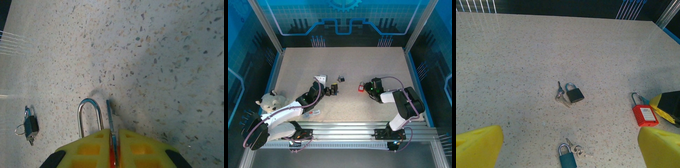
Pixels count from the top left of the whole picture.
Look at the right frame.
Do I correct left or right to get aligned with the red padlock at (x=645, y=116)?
right

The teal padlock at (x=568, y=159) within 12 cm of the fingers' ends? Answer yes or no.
no

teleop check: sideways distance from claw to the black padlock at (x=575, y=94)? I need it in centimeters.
right: 1.3 cm

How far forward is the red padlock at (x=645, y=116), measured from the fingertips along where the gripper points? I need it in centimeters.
16.7 cm

